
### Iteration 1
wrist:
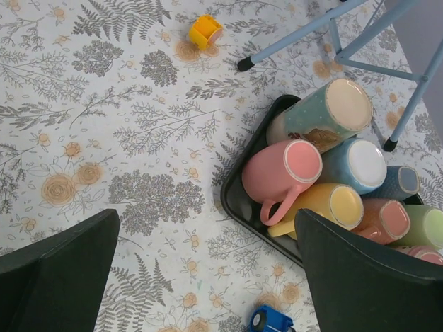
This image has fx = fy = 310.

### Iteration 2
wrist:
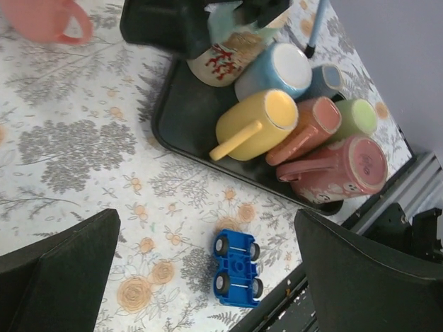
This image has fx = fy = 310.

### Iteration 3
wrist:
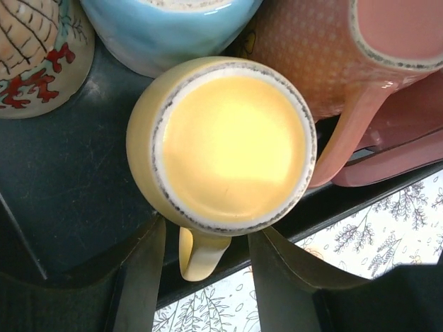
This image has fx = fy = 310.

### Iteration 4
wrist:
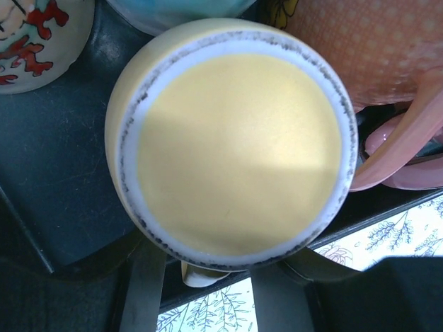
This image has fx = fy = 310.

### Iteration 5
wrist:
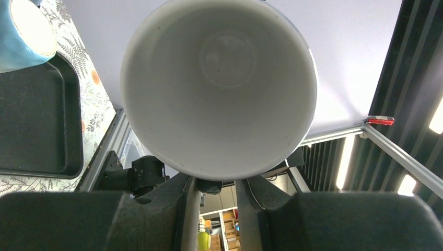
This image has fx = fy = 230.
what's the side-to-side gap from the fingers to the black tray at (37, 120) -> 0.307 m left
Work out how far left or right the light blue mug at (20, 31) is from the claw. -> 0.230 m left
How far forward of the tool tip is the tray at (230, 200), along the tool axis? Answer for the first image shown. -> 0.177 m
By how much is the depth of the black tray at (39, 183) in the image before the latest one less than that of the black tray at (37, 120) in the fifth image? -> 0.205 m
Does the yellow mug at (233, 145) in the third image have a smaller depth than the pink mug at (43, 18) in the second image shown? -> Yes
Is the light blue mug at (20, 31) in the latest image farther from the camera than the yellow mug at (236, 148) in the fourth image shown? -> Yes
